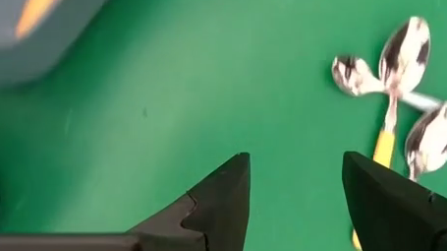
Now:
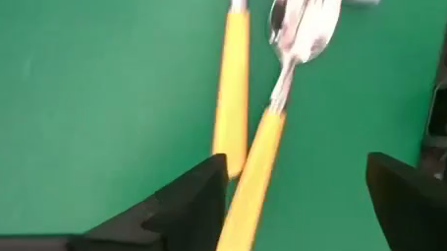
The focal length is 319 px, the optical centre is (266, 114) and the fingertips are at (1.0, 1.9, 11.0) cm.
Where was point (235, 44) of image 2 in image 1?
[383, 154]
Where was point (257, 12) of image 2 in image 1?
[399, 134]
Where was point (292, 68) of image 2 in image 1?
[417, 176]
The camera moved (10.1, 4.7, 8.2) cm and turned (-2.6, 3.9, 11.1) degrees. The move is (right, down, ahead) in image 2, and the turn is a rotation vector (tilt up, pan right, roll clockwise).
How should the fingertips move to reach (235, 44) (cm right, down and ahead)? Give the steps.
Match in image 1: (383, 154)
Lens distortion: small
Without the rotation = (383, 154) rotated by (2.6, -3.9, -11.1) degrees = (363, 118)
Disparity in x = 363 - 235 = 128 px
Pixels from centre = 363 - 266 = 97 px
Depth = (focal length * move right - pixels from centre * move ahead) / disparity = (319 * 10.1 - 97 * 8.2) / 128 = (3221.9 - 795.4) / 128 = 2426.5 / 128 = 19.0 cm
Right of the camera = (x - centre x) * depth / focal length = (235 - 266) * 19.0 / 319 = -1.8 cm
Down from the camera = (y - centre y) * depth / focal length = (44 - 114) * 19.0 / 319 = -4.2 cm
Offset = (right, down, depth) - fingertips = (-1.8, -4.2, 19.0) - (1.0, 1.9, 11.0) = (-2.8, -6.1, 8.0) cm
Between the fingers? no
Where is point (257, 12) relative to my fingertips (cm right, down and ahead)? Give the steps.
Match in image 1: (399, 134)
Lens distortion: small
Without the rotation = (399, 134) rotated by (2.6, -3.9, -11.1) degrees = (374, 96)
Disparity in x = 374 - 257 = 117 px
Pixels from centre = 374 - 266 = 108 px
Depth = (focal length * move right - pixels from centre * move ahead) / disparity = (319 * 10.1 - 108 * 8.2) / 117 = (3221.9 - 885.6) / 117 = 2336.3 / 117 = 20.0 cm
Right of the camera = (x - centre x) * depth / focal length = (257 - 266) * 20.0 / 319 = -0.6 cm
Down from the camera = (y - centre y) * depth / focal length = (12 - 114) * 20.0 / 319 = -6.4 cm
Offset = (right, down, depth) - fingertips = (-0.6, -6.4, 20.0) - (1.0, 1.9, 11.0) = (-1.6, -8.3, 9.0) cm
Between the fingers? no
